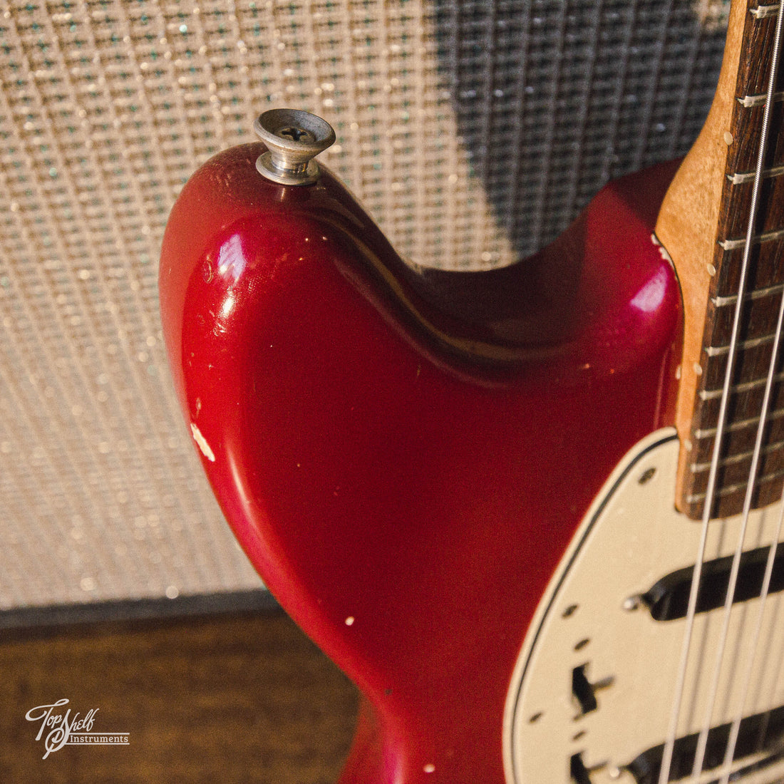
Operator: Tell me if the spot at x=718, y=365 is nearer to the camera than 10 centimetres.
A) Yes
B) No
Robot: B) No
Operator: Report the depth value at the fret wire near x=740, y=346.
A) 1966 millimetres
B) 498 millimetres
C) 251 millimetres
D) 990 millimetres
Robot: C) 251 millimetres
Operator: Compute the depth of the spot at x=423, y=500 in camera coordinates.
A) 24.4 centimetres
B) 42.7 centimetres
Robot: A) 24.4 centimetres
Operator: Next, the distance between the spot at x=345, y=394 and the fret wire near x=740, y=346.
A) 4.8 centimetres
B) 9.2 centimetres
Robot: B) 9.2 centimetres
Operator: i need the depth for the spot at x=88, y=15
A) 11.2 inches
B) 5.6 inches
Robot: A) 11.2 inches
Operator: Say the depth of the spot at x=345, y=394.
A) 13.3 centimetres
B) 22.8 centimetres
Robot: B) 22.8 centimetres
